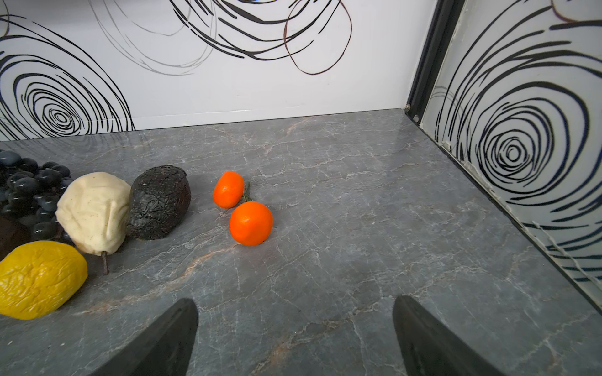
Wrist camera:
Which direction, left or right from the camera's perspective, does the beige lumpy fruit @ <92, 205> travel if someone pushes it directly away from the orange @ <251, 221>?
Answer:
Left
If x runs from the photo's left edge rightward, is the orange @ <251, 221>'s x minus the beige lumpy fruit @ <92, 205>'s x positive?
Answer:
Yes
